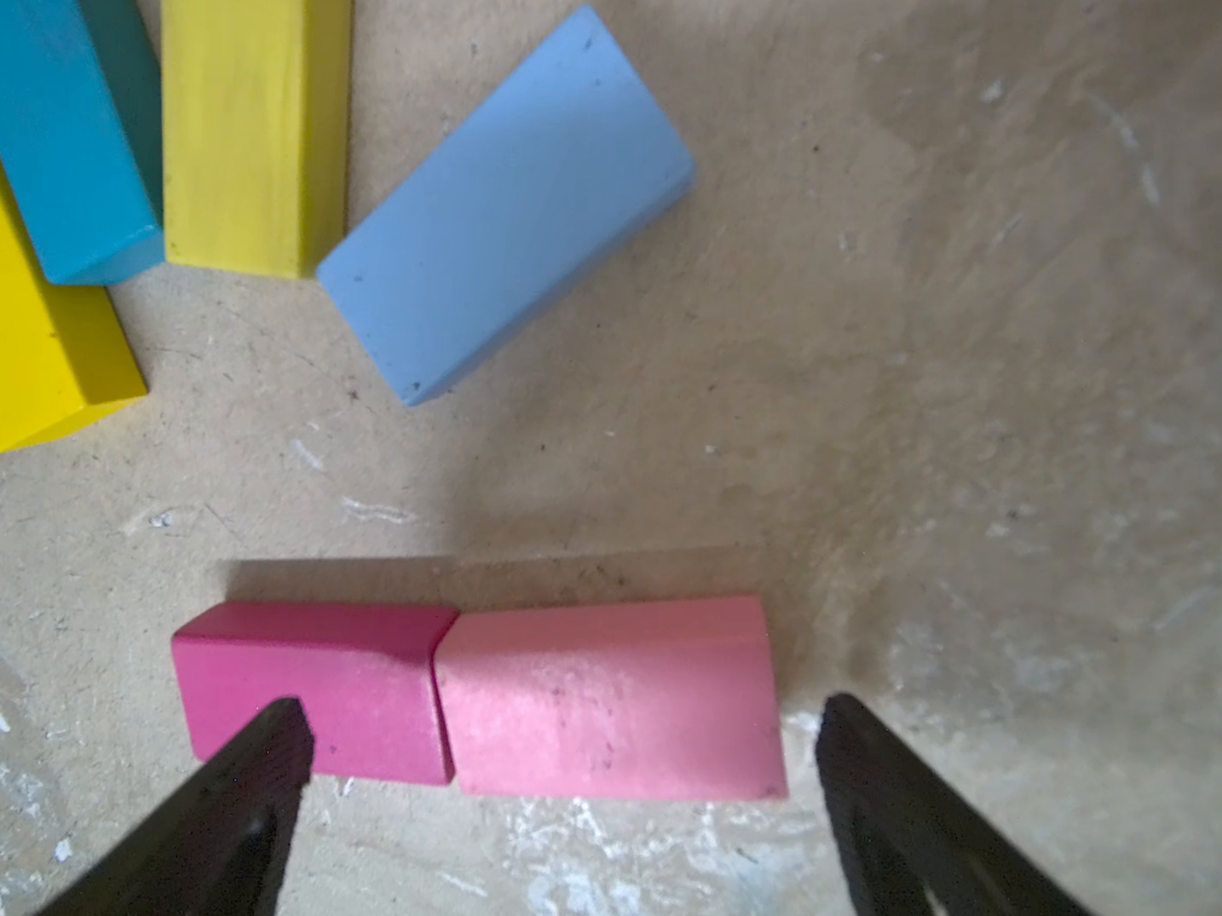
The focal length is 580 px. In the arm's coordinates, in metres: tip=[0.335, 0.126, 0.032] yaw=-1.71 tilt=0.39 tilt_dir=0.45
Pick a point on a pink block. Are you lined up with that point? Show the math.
Pink block: pixel (614, 696)
Going straight down, the gripper lands at: (569, 701)
Gap right in the picture ≈ 0.008 m
Gap up in the picture ≈ 0.002 m
Picture right, in the arm's axes = (cos(yaw), sin(yaw)) = (cos(-1.71), sin(-1.71)) = (-0.139, -0.990)
Picture up, in the arm's axes = (-sin(yaw), cos(yaw)) = (0.990, -0.139)
Move = gap right × picture right + gap up × picture up = 0.008 × (-0.139, -0.990) + 0.002 × (0.990, -0.139) = (0.001, -0.008) m
Target = tip + move = (0.335, 0.126) + (0.001, -0.008) = (0.336, 0.118) m
Distance to move = √(0.001² + (-0.008)²) = 0.008 m
Lined up (within 0.02 m)? 0.008 < 0.02, so yes
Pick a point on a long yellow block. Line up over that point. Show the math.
Long yellow block: pixel (255, 80)
Going straight down, the gripper lands at: (569, 701)
Gap right in the picture ≈ -0.057 m
Gap up in the picture ≈ 0.101 m
Picture right, in the arm's axes = (cos(yaw), sin(yaw)) = (cos(-1.71), sin(-1.71)) = (-0.139, -0.990)
Picture up, in the arm's axes = (-sin(yaw), cos(yaw)) = (0.990, -0.139)
Move = gap right × picture right + gap up × picture up = -0.057 × (-0.139, -0.990) + 0.101 × (0.990, -0.139) = (0.108, 0.042) m
Target = tip + move = (0.335, 0.126) + (0.108, 0.042) = (0.443, 0.168) m
Distance to move = √(0.108² + 0.042²) = 0.116 m
Lined up already (within 0.02 m)? 0.116 ≥ 0.02, so no
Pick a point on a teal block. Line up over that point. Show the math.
Teal block: pixel (48, 89)
Going straight down, the gripper lands at: (569, 701)
Gap right in the picture ≈ -0.099 m
Gap up in the picture ≈ 0.102 m
Picture right, in the arm's axes = (cos(yaw), sin(yaw)) = (cos(-1.71), sin(-1.71)) = (-0.139, -0.990)
Picture up, in the arm's axes = (-sin(yaw), cos(yaw)) = (0.990, -0.139)
Move = gap right × picture right + gap up × picture up = -0.099 × (-0.139, -0.990) + 0.102 × (0.990, -0.139) = (0.115, 0.084) m
Target = tip + move = (0.335, 0.126) + (0.115, 0.084) = (0.450, 0.210) m
Distance to move = √(0.115² + 0.084²) = 0.142 m
Lined up already (within 0.02 m)? 0.142 ≥ 0.02, so no
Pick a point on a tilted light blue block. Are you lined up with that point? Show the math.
Tilted light blue block: pixel (504, 203)
Going straight down, the gripper lands at: (569, 701)
Gap right in the picture ≈ -0.011 m
Gap up in the picture ≈ 0.080 m
Picture right, in the arm's axes = (cos(yaw), sin(yaw)) = (cos(-1.71), sin(-1.71)) = (-0.139, -0.990)
Picture up, in the arm's axes = (-sin(yaw), cos(yaw)) = (0.990, -0.139)
Move = gap right × picture right + gap up × picture up = -0.011 × (-0.139, -0.990) + 0.080 × (0.990, -0.139) = (0.081, 0.000) m
Target = tip + move = (0.335, 0.126) + (0.081, 0.000) = (0.416, 0.126) m
Distance to move = √(0.081² + 0.000²) = 0.081 m
Lined up (within 0.02 m)? 0.081 ≥ 0.02, so no
